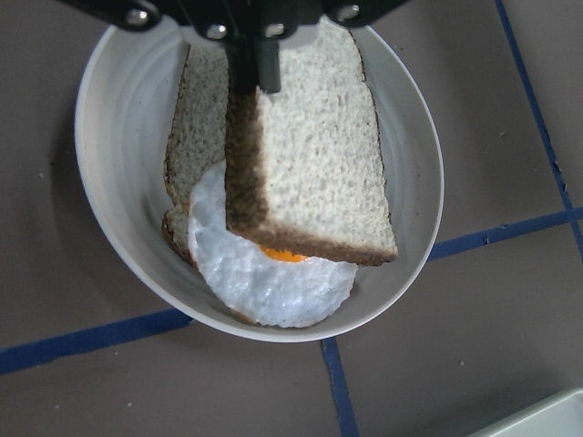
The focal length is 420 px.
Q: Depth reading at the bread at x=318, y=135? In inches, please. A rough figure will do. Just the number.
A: 7
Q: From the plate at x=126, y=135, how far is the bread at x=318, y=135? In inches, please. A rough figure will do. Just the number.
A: 4
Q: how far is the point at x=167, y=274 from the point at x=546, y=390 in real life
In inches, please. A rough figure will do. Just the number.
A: 10
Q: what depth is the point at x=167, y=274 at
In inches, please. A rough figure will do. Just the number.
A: 8
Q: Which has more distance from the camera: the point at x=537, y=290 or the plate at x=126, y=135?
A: point at x=537, y=290
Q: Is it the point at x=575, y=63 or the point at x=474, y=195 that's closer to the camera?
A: point at x=474, y=195
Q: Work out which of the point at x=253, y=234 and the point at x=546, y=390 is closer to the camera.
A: point at x=253, y=234
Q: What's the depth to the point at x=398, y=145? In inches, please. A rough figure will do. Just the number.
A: 10
